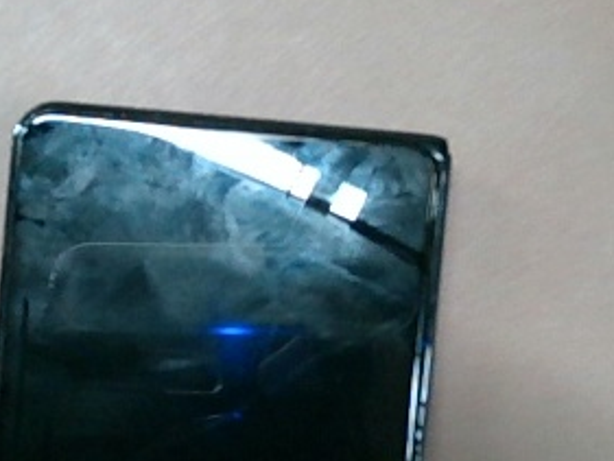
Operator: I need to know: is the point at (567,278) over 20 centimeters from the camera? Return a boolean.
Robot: false
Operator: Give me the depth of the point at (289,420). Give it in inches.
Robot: 5.4 inches
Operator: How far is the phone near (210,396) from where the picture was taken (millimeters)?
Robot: 137 millimeters
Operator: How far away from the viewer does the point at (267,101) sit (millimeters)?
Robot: 150 millimeters
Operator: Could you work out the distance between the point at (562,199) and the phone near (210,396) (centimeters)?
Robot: 7.0 centimeters
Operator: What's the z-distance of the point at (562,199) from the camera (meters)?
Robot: 0.152 meters
